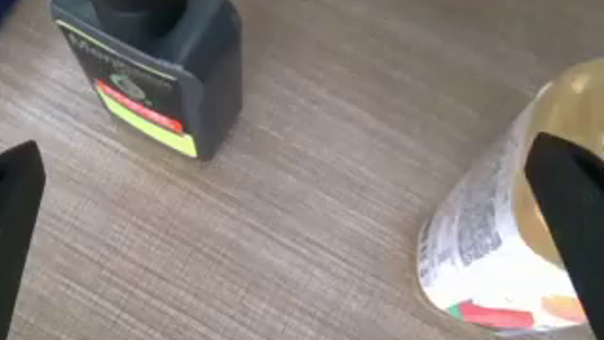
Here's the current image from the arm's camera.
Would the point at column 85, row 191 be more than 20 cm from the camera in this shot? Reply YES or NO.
YES
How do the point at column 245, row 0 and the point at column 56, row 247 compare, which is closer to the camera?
the point at column 56, row 247
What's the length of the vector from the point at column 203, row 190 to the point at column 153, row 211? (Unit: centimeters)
2.6 cm
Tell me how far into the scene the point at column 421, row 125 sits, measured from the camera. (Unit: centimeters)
32.4 cm
